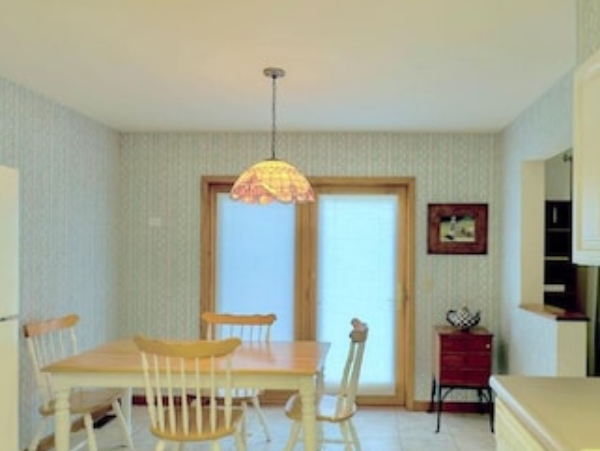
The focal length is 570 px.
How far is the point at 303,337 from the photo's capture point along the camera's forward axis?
4984mm

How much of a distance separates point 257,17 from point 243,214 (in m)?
2.72

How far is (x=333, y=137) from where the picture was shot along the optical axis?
496 cm

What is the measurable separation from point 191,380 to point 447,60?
214 cm

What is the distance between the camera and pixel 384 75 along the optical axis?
10.6ft

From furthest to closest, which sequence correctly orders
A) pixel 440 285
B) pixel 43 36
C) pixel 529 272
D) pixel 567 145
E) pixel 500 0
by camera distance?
pixel 440 285
pixel 529 272
pixel 567 145
pixel 43 36
pixel 500 0

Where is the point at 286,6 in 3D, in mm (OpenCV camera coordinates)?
(-46, -890, 2360)

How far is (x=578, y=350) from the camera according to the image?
10.6ft

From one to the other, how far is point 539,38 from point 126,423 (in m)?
3.39

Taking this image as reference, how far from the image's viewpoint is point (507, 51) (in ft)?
9.17

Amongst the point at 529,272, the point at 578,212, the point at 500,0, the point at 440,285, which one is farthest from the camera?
the point at 440,285

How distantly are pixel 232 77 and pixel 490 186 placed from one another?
2520mm

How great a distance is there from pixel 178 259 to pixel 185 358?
242cm

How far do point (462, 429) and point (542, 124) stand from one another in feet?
7.55

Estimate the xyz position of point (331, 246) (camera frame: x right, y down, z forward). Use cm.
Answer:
(29, 18, 499)

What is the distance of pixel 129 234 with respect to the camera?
16.9 ft

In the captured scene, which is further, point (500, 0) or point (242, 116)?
point (242, 116)

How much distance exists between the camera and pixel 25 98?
3831 millimetres

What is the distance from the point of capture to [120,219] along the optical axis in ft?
16.9

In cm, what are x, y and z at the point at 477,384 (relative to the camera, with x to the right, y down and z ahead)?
(136, 121, 422)

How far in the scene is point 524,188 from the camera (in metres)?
4.12

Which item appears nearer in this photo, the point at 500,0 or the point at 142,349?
the point at 500,0
